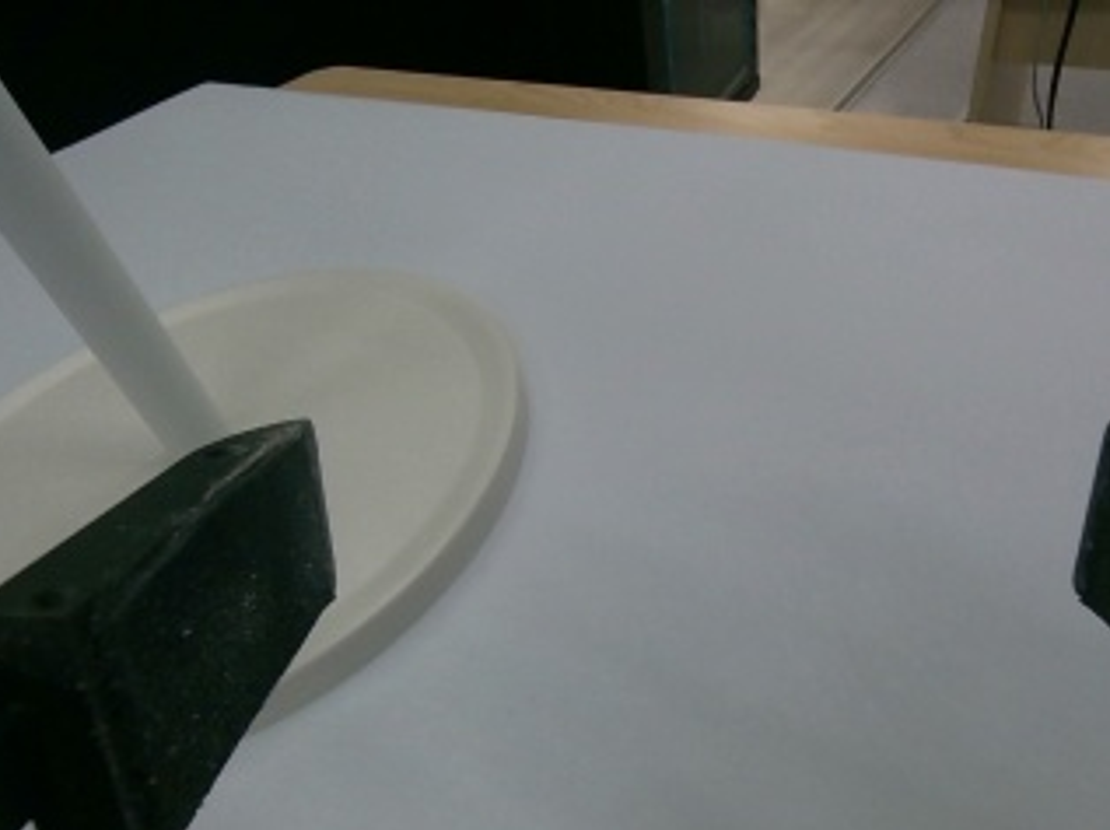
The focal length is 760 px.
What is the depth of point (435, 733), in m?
0.181
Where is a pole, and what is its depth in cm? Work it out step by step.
Location: (61, 246)
Endpoints: (18, 255), (84, 210)
Span in the image = sqrt((84 - 18)**2 + (255 - 210)**2) = 80 px
Physical span ~ 1.9 cm
Depth = focal length * physical span / span in the image = 760 * 1.9 / 80 = 18.1 cm
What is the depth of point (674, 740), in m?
0.173
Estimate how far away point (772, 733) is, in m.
0.171
